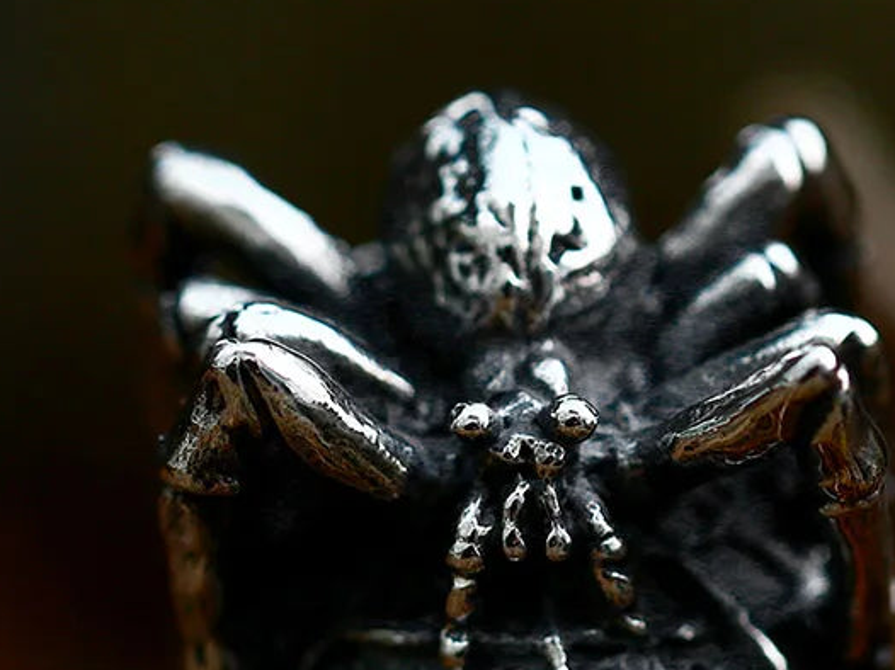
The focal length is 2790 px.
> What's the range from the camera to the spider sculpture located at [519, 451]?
Around 7.8 cm
